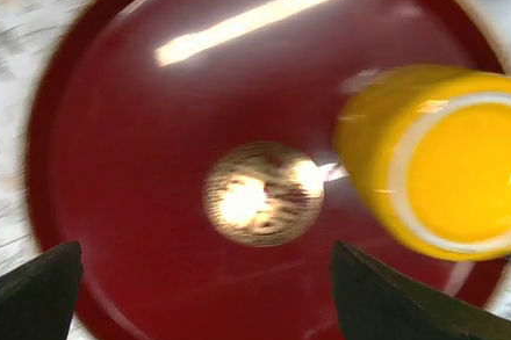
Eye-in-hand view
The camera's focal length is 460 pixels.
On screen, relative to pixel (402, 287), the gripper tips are higher.
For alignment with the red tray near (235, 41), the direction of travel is right.
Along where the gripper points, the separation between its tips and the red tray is 0.159 meters.
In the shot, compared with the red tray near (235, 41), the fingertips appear lower.
